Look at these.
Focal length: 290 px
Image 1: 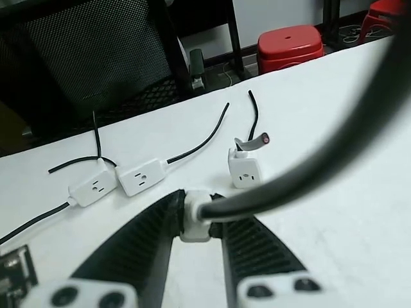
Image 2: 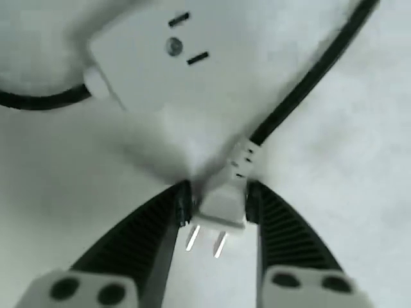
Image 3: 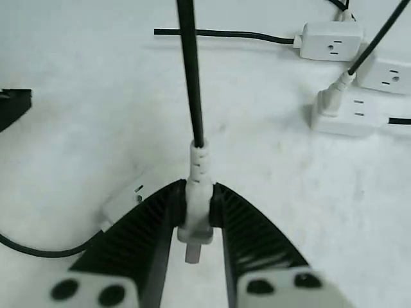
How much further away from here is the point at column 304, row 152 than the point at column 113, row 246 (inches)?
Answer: 5.8 inches
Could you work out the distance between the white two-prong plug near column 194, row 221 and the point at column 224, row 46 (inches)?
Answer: 8.9 inches
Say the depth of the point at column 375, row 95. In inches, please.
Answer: 10.1 inches
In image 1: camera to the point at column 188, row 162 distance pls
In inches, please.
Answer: 13.8 inches
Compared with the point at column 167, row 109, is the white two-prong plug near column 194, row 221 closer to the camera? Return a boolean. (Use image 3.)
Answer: True
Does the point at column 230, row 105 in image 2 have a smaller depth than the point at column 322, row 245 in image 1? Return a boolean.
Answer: True
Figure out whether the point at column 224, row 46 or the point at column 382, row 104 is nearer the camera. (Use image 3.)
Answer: The point at column 382, row 104
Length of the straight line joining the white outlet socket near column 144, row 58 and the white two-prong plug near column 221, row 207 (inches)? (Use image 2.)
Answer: 2.6 inches
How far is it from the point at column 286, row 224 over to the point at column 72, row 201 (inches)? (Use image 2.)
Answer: 3.6 inches
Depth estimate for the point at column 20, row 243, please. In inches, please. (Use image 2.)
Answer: 5.5 inches
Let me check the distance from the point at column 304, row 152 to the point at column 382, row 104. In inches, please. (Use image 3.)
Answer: 3.4 inches
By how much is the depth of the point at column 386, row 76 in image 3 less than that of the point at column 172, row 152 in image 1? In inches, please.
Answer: 5.2 inches
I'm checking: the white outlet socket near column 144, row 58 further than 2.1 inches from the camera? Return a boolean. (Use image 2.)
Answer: True
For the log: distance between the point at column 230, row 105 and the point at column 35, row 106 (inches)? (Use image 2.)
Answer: 2.8 inches
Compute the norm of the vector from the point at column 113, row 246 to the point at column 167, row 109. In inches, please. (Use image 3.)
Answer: 7.4 inches
